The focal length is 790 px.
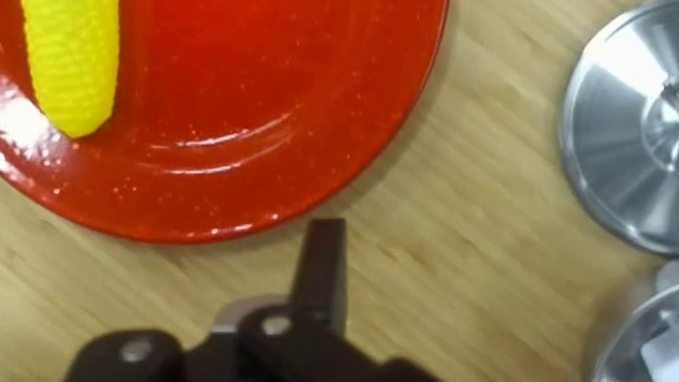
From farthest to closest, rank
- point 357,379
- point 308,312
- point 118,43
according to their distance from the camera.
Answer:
point 118,43 > point 308,312 > point 357,379

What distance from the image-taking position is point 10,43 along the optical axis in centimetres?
39.1

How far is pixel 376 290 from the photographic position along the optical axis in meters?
0.399

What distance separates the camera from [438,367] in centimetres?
40.0

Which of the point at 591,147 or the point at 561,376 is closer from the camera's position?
the point at 591,147

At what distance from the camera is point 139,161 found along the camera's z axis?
1.301 ft

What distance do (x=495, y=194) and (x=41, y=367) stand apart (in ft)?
0.835

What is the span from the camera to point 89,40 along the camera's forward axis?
1.190 ft

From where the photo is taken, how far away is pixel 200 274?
414 millimetres

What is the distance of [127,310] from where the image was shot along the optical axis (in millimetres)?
424

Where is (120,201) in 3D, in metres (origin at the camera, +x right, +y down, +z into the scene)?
(-0.104, 0.004, 0.392)

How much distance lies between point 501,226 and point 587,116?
68mm

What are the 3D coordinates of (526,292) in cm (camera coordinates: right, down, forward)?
(9.3, 5.0, 38.6)

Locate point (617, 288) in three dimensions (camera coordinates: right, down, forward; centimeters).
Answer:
(13.6, 4.8, 37.7)

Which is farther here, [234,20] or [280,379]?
[234,20]

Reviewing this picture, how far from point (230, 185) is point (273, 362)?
0.927 ft

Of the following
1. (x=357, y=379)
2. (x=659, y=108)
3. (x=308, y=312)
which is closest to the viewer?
(x=357, y=379)

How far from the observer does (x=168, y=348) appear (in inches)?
4.43

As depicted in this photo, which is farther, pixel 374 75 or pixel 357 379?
pixel 374 75

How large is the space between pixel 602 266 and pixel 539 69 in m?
0.102

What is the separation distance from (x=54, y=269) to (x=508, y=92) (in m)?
0.250

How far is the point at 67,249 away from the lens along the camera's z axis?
0.424 meters

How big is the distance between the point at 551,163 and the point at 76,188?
0.751 feet
